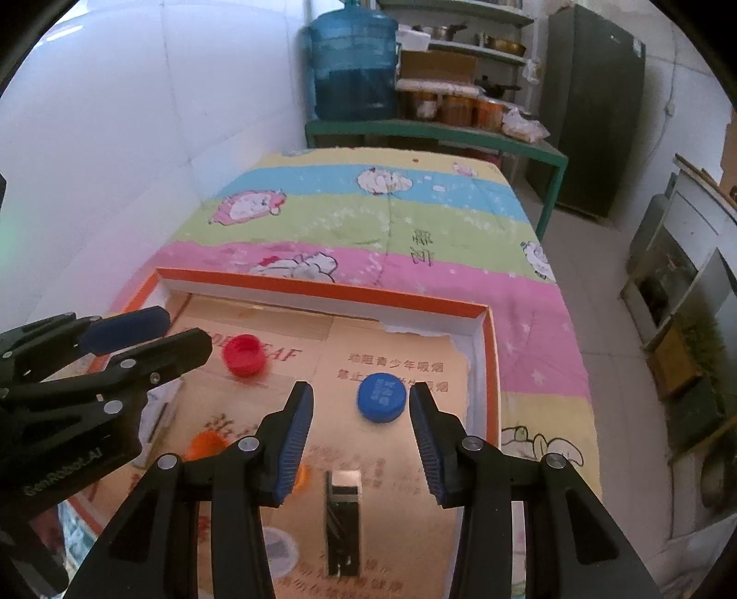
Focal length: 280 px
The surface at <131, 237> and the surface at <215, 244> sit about 133 mm from each other.
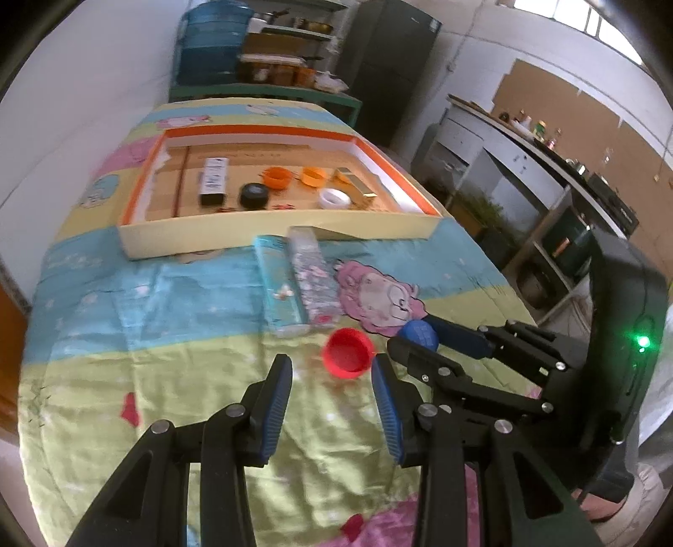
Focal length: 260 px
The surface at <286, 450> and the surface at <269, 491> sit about 25 mm from each other.
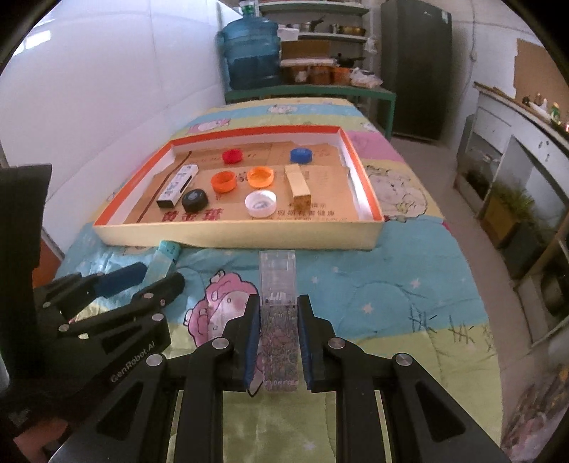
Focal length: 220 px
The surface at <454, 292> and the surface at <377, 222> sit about 95 mm from each other.
